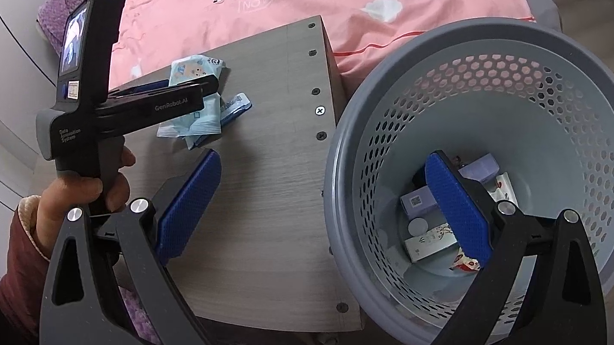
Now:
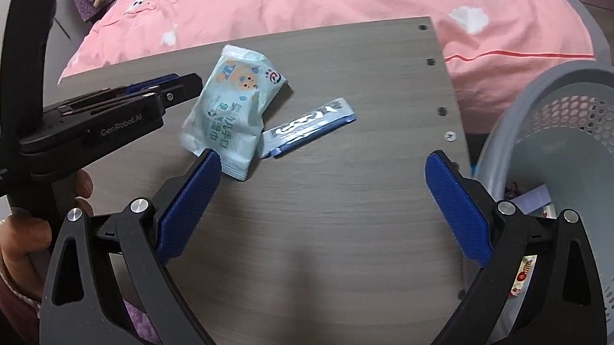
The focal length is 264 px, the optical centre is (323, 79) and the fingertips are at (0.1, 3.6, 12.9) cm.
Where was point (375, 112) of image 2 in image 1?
[266, 101]
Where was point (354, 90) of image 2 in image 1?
[252, 86]
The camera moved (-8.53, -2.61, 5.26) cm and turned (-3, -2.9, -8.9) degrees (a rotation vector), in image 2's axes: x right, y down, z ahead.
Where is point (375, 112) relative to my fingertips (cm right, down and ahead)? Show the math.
Match in image 1: (266, 101)
Lens distortion: small
Without the rotation = (266, 101) rotated by (3, 2.9, 8.9) degrees = (278, 79)
Disparity in x = 278 − 375 = -97 px
Pixels from centre = 278 − 323 = -45 px
Depth = (focal length × move right − pixels from centre × move ahead) ÷ disparity = (264 × (-8.53) − (-45) × 5.26) ÷ (-97) = (-2251.92 − (-236.7)) ÷ (-97) = -2015.22 ÷ (-97) = 20.8 cm
Right of the camera = (x − centre x) × depth ÷ focal length = (375 − 323) × 20.8 ÷ 264 = 4.1 cm
Down from the camera = (y − centre y) × depth ÷ focal length = (112 − 79) × 20.8 ÷ 264 = 2.6 cm
Offset = (right, down, depth) − fingertips = (4.1, 2.6, 20.8) − (0.1, 3.6, 12.9) = (4.0, -1.0, 7.9) cm
Is that point where the fingertips would close? no
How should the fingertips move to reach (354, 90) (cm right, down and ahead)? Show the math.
Match in image 1: (252, 86)
Lens distortion: small
Without the rotation = (252, 86) rotated by (3, 2.9, 8.9) degrees = (267, 62)
Disparity in x = 267 − 354 = -87 px
Pixels from centre = 267 − 323 = -56 px
Depth = (focal length × move right − pixels from centre × move ahead) ÷ disparity = (264 × (-8.53) − (-56) × 5.26) ÷ (-87) = (-2251.92 − (-294.56)) ÷ (-87) = -1957.36 ÷ (-87) = 22.5 cm
Right of the camera = (x − centre x) × depth ÷ focal length = (354 − 323) × 22.5 ÷ 264 = 2.6 cm
Down from the camera = (y − centre y) × depth ÷ focal length = (90 − 79) × 22.5 ÷ 264 = 0.9 cm
Offset = (right, down, depth) − fingertips = (2.6, 0.9, 22.5) − (0.1, 3.6, 12.9) = (2.5, -2.7, 9.6) cm
Is that point where the fingertips would close? no
